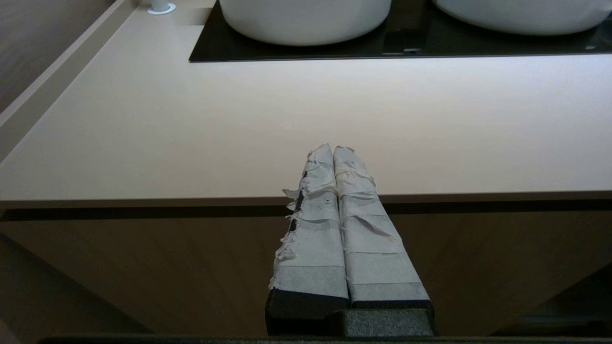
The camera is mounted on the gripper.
The actual distance between point (x=471, y=253) and point (x=531, y=262) is close to 106 mm.
From where the picture was taken, point (x=462, y=269) is about 446 mm away.
Looking through the camera, point (x=471, y=253) is about 408 mm away.
The depth of point (x=531, y=262) is 433 mm.
